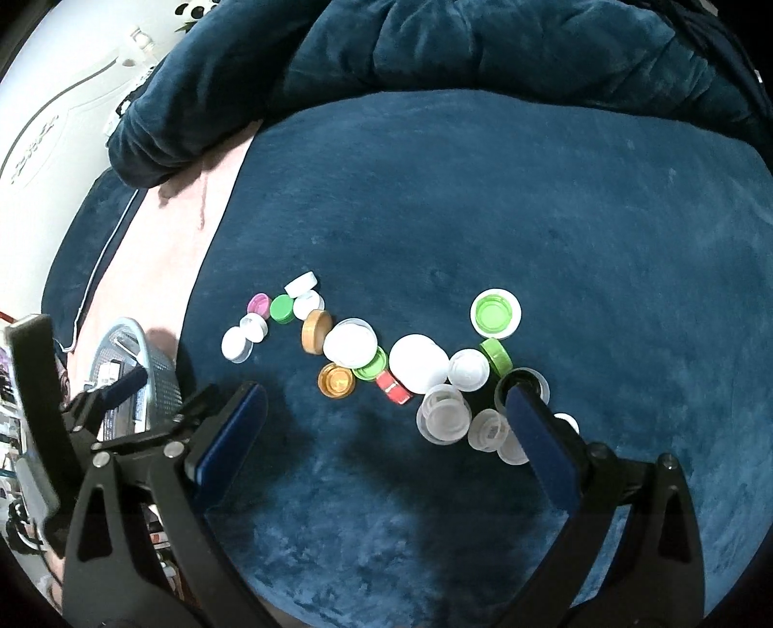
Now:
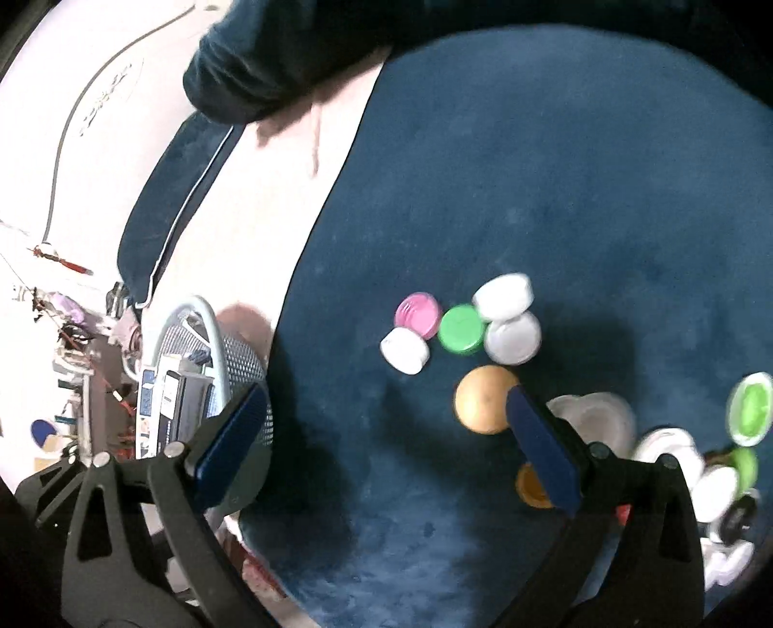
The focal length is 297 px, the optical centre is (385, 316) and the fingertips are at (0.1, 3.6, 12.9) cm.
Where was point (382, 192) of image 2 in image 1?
[244, 238]
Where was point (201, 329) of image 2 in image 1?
[131, 346]
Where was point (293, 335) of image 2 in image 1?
[192, 343]
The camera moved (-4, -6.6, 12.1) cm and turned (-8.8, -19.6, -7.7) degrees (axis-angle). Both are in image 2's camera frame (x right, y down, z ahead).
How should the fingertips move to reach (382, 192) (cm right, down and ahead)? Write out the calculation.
Same point in image 1: (244, 238)
Lens distortion: too large to triangulate
Depth by eye ≈ 24.1 cm
Right of the camera ≈ -0.3 cm
Down from the camera ≈ -10.7 cm
Offset = (right, down, depth) − fingertips = (-0.3, -10.7, 24.1) − (0.1, 3.6, 12.9) = (-0.4, -14.3, 11.2) cm
Between the fingers? no
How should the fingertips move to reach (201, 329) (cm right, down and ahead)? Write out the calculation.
Same point in image 1: (131, 346)
Lens distortion: too large to triangulate
Depth by eye ≈ 26.4 cm
Right of the camera ≈ -19.1 cm
Down from the camera ≈ 1.3 cm
Offset = (right, down, depth) − fingertips = (-19.1, 1.3, 26.4) − (0.1, 3.6, 12.9) = (-19.2, -2.3, 13.5) cm
Between the fingers? no
